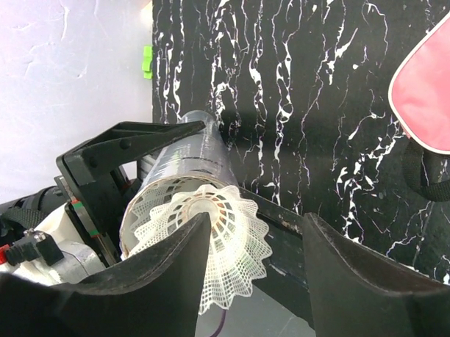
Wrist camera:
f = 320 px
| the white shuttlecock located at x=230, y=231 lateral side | Left |
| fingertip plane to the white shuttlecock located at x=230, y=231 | 0.4in |
